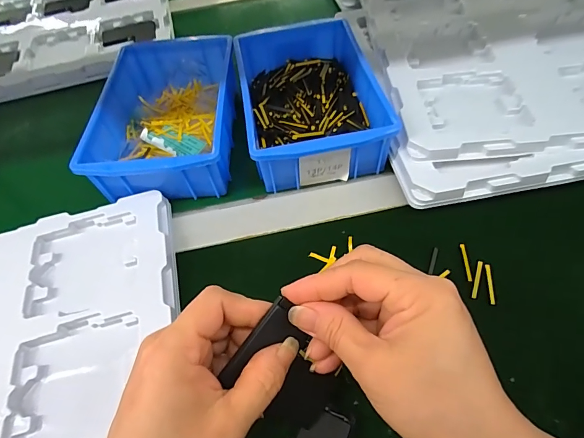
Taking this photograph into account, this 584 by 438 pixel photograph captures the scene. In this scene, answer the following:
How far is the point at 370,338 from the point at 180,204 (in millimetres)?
255

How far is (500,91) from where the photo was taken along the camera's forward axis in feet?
1.22

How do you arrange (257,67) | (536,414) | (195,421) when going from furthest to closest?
(257,67), (536,414), (195,421)

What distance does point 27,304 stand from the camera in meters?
0.30

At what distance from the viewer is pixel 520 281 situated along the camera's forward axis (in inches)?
11.46

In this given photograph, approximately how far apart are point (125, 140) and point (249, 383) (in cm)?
32.6

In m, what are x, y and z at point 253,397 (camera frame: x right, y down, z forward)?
(-0.019, 0.089, 0.182)

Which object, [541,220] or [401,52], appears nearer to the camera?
[541,220]

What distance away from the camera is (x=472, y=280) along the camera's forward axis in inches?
11.58

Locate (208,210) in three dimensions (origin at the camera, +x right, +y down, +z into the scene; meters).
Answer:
(-0.084, -0.008, 0.364)

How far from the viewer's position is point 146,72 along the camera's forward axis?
45.1cm

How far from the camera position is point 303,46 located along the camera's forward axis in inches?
17.33

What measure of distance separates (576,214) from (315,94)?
0.28m

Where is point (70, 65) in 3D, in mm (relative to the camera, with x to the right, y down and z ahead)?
(-305, -211, 502)

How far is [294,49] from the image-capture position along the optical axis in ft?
1.45

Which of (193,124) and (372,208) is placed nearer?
(372,208)

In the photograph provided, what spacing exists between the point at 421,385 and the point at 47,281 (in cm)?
31.4

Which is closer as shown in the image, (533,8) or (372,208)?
(372,208)

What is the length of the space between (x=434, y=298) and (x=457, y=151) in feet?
0.68

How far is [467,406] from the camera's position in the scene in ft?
0.49

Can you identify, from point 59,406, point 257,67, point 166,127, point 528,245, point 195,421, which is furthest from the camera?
point 257,67

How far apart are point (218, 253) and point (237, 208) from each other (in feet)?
0.18

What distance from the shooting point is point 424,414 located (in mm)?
153
